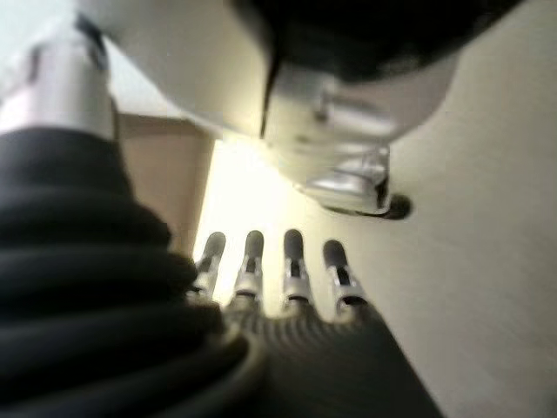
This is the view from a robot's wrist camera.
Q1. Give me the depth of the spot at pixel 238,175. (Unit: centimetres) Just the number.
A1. 64.3

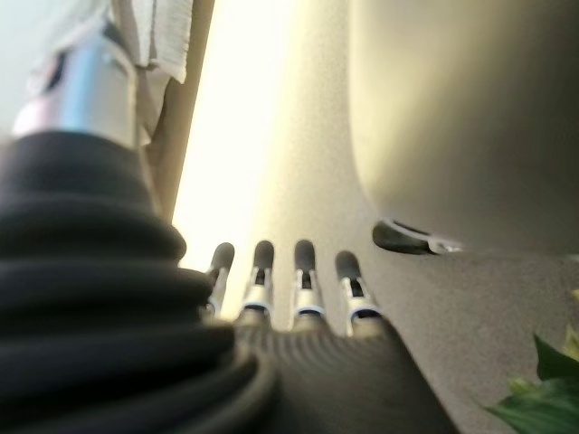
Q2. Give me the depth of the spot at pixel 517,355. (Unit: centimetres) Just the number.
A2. 50.2

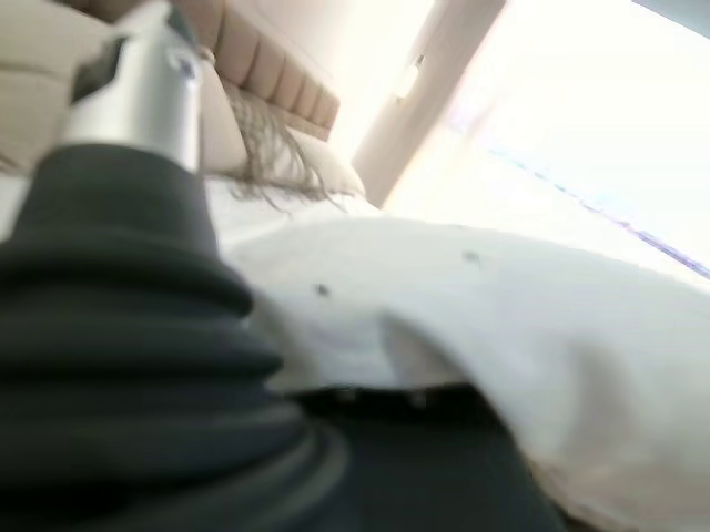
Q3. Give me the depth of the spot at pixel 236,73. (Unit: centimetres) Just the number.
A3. 116.5

